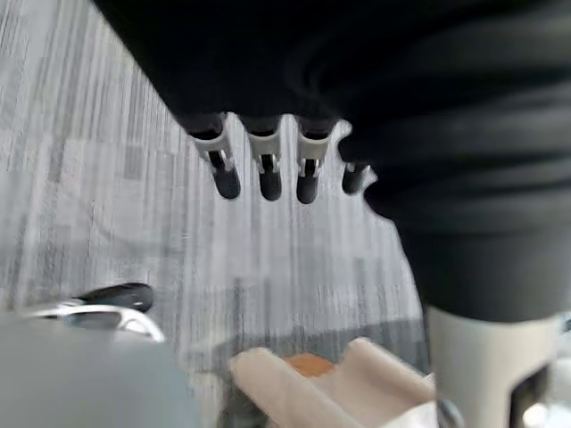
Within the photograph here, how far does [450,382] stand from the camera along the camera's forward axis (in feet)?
0.261

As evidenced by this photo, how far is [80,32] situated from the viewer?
56.9 cm

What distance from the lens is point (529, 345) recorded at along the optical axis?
6.6cm

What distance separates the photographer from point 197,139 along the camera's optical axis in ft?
0.409

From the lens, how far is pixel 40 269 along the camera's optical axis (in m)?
0.473

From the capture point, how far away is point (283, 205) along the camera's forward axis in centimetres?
67.7

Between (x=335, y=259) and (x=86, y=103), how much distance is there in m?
0.650

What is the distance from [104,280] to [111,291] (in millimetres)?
54

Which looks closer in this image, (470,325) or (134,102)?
(470,325)

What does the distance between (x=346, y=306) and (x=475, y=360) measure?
658 millimetres

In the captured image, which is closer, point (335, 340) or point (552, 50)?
point (552, 50)

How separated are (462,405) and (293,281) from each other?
58.5cm

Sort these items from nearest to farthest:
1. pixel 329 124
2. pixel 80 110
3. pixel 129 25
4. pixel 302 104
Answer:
pixel 129 25, pixel 302 104, pixel 329 124, pixel 80 110

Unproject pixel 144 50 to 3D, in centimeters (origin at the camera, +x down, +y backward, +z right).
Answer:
(-4.5, -7.1, -3.9)

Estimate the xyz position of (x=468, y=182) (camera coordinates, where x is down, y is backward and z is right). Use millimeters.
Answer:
(-8, -58, 37)

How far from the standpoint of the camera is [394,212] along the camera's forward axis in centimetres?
7.0

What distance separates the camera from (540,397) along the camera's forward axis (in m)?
0.069

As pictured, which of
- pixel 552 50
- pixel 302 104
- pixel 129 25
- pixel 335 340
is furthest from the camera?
pixel 335 340

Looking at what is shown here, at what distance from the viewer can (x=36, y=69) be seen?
52.9cm

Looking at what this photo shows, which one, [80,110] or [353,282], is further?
[353,282]

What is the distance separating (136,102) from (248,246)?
1.286ft

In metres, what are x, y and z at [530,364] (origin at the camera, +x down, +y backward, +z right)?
(0.036, -0.067, 0.060)

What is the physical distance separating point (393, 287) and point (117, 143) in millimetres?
761
